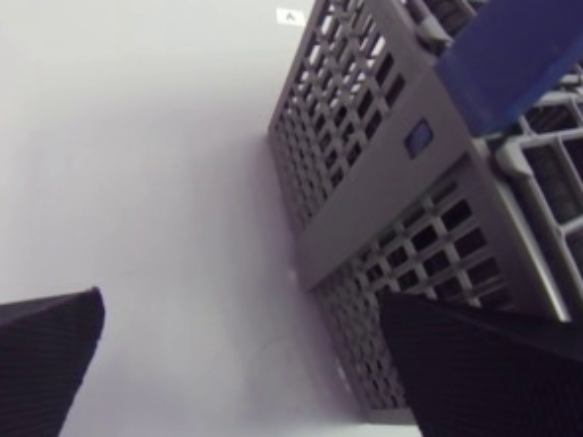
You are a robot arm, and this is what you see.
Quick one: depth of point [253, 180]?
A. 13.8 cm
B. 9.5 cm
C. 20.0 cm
C
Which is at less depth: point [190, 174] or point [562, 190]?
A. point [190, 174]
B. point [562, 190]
B
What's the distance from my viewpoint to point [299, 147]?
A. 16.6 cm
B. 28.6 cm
A
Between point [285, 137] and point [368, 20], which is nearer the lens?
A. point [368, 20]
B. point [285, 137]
A
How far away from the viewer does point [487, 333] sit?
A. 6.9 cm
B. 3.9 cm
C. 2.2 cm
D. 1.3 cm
A
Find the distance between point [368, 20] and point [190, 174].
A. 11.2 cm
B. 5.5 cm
A
